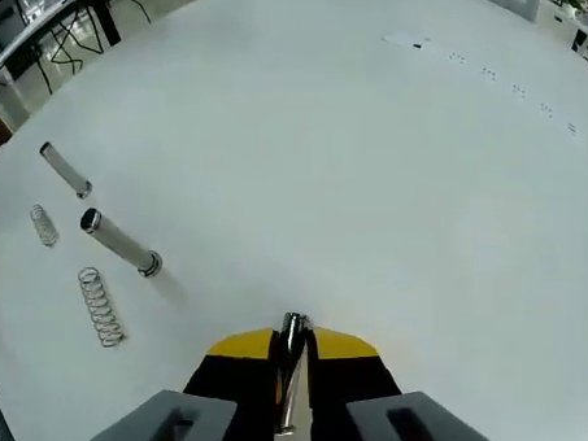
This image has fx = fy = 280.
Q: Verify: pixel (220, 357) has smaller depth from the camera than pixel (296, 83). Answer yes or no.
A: yes
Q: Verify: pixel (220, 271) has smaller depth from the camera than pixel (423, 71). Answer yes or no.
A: yes
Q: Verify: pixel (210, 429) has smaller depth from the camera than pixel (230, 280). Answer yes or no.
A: yes
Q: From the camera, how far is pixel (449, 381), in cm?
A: about 10.4 centimetres
